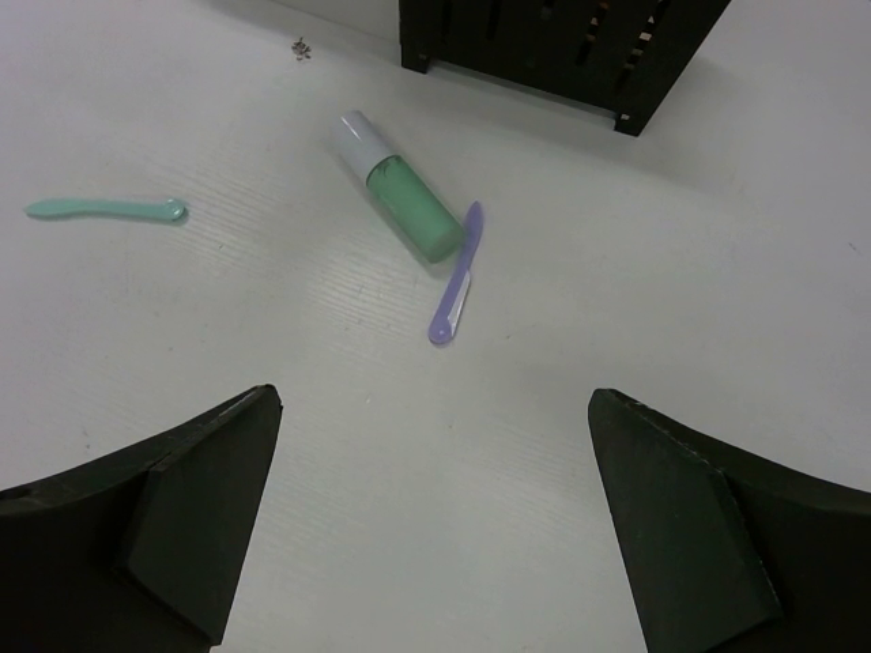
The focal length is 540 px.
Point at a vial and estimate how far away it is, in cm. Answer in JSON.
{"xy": [418, 214], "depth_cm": 34.0}
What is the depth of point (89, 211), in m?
0.358
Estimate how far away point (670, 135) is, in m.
0.401
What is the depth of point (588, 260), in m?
0.368
